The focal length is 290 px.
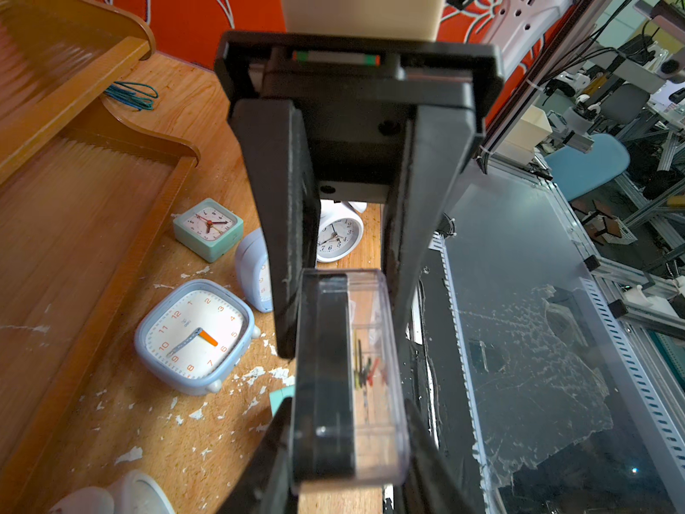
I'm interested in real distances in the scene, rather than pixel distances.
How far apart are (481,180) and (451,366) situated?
19.75 inches

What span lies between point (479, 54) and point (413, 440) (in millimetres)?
120

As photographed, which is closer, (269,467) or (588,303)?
(269,467)

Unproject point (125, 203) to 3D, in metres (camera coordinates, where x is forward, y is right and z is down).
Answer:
(0.369, -0.277, -0.065)

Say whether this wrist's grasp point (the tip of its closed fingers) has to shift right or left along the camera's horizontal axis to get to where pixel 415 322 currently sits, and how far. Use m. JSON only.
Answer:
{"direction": "right", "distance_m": 0.103}

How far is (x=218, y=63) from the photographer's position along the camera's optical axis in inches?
4.06

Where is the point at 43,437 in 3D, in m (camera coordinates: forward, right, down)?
(0.218, -0.221, 0.124)

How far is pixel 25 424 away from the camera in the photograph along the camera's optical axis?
0.767ft

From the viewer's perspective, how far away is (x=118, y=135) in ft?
1.313

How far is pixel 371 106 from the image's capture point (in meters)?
0.101

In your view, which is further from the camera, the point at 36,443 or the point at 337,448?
the point at 36,443

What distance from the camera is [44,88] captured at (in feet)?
0.774

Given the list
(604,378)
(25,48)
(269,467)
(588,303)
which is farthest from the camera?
(588,303)

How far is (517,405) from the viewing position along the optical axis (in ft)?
1.266

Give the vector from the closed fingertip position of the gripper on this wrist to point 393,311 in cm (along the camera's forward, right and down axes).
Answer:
(0.7, 1.7, -3.0)

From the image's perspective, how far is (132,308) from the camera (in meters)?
0.307

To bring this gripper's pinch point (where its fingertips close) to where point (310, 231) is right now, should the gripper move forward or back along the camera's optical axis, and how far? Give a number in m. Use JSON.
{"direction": "forward", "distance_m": 0.031}

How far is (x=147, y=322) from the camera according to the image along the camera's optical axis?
27.1 centimetres

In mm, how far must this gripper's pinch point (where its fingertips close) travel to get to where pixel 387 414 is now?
24

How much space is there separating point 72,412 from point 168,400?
0.070m

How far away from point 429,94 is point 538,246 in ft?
2.160

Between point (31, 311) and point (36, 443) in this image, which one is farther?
point (31, 311)

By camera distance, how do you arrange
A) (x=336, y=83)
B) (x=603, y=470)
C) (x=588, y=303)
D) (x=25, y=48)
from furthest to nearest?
(x=588, y=303) > (x=603, y=470) > (x=25, y=48) > (x=336, y=83)

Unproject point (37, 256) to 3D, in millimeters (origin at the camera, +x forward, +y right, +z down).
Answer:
(303, -318, -1)

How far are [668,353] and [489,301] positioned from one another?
41.3 centimetres

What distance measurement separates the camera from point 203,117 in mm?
518

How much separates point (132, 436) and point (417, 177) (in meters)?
0.307
